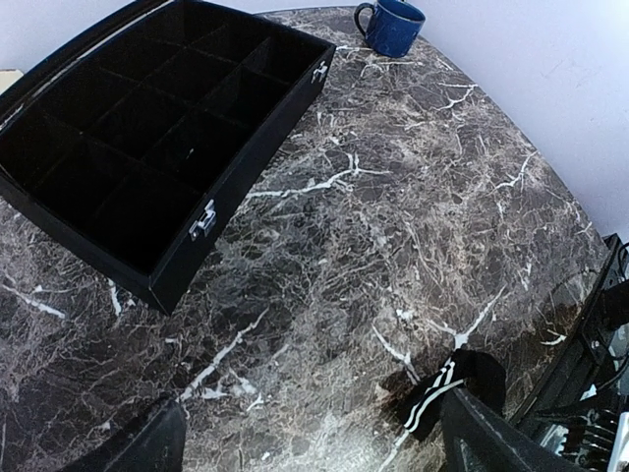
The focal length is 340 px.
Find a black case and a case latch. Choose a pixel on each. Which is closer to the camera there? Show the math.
Black case: pixel (141, 133), depth: about 30.3 cm
Case latch: pixel (203, 225), depth: about 23.0 cm
Comparison: 23.0 < 30.3
Answer: case latch
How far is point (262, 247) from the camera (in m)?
0.313
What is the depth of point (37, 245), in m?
0.260
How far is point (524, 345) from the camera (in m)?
0.321
